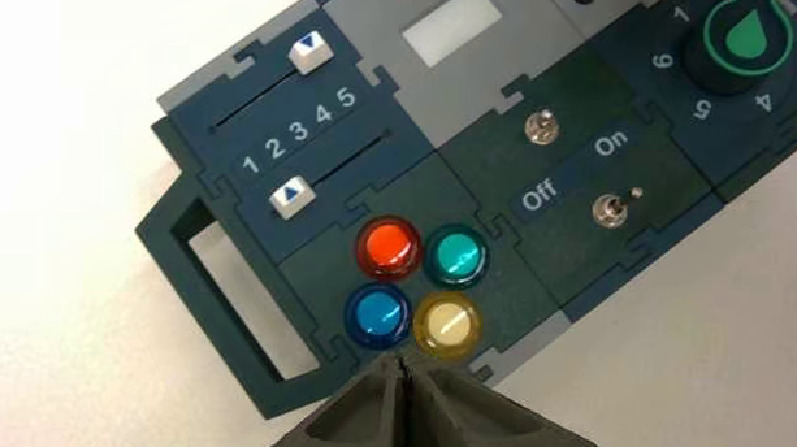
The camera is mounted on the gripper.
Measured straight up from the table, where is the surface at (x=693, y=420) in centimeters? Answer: 0.0
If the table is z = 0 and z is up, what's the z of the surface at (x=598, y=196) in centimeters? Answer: 7.6
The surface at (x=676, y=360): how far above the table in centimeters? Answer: 0.0
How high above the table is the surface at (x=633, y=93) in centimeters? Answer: 7.6
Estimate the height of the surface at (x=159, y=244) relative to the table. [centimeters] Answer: 7.5
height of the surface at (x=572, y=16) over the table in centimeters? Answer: 7.5
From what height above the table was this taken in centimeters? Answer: 34.8
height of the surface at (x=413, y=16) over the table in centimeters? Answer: 7.4
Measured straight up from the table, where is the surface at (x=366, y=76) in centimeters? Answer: 7.5
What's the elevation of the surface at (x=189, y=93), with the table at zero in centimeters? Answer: 7.4
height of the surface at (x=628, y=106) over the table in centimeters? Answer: 7.6
